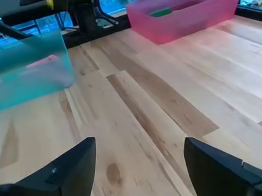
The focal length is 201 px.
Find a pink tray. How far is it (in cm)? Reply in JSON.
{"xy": [183, 13], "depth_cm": 45.6}
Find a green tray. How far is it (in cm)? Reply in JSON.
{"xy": [5, 80], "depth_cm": 36.5}
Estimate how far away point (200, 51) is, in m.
0.428
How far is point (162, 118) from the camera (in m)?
0.300
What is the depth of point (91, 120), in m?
0.324
